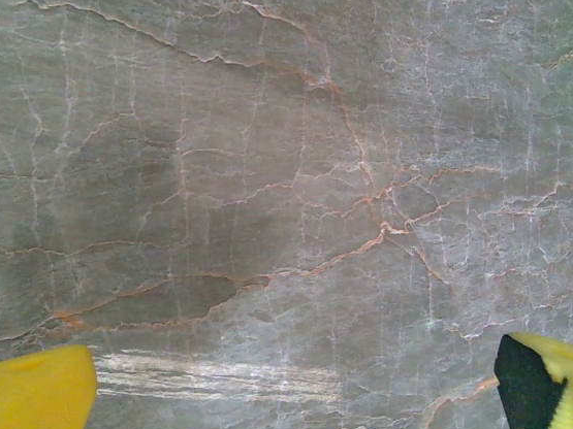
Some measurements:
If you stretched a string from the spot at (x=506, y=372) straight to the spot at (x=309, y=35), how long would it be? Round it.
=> About 13 cm
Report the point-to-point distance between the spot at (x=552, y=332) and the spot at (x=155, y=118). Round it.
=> About 23 cm
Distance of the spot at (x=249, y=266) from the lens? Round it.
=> About 15 cm
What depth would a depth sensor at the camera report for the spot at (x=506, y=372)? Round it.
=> About 9 cm
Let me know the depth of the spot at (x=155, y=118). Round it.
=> About 14 cm
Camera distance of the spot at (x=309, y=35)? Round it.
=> About 15 cm
